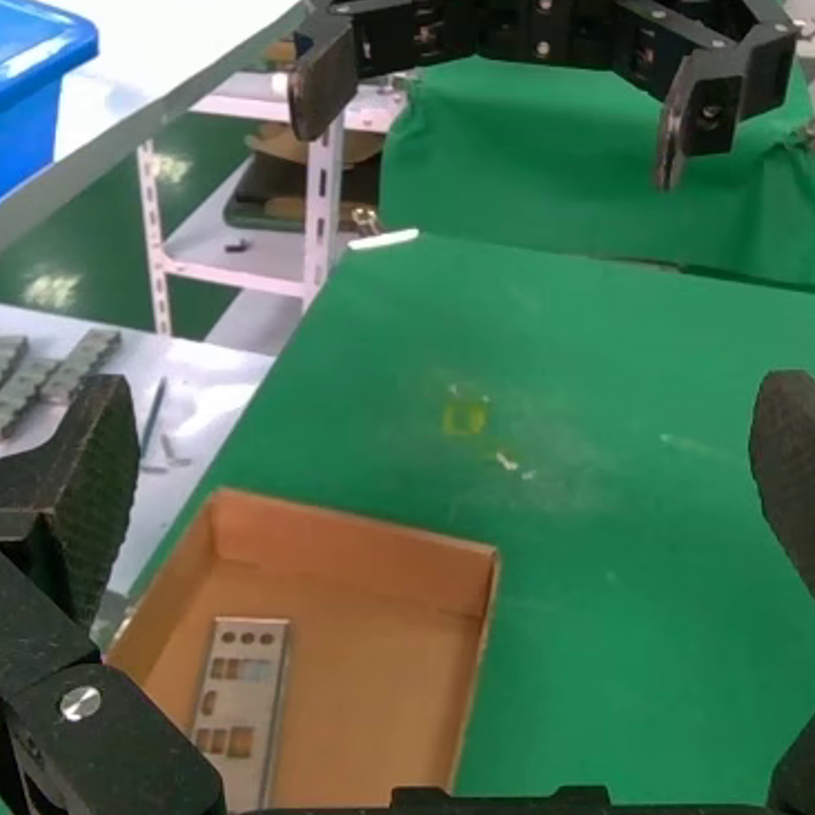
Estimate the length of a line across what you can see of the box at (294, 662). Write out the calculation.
Real size ≈ 13.5 cm
Edges: (276, 745), (328, 511)
Apparent size = √((328 - 276)² + (745 - 511)²) = 240 px
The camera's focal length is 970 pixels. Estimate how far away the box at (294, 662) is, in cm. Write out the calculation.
Depth = focal length · real size / apparent size = 970 · 13.5 / 240 = 54.6 cm
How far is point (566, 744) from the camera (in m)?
0.52
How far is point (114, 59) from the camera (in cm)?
55.9
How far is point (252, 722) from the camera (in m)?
0.51
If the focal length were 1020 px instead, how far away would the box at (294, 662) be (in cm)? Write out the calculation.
Depth = focal length · real size / apparent size = 1020 · 13.5 / 240 = 57.4 cm
